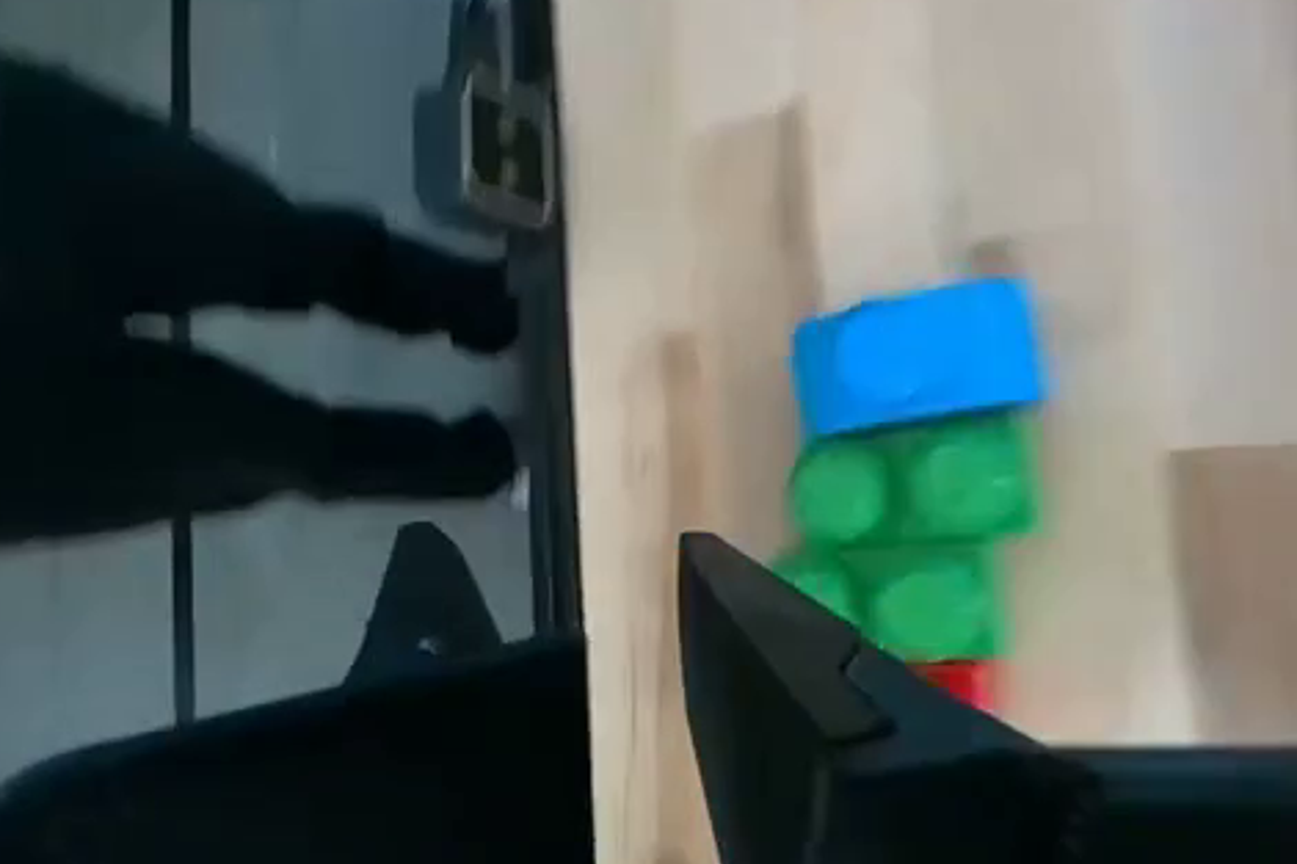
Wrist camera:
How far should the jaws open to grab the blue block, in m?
0.032 meters.
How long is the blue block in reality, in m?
0.062 meters.
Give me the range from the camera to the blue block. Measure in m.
0.226 meters.
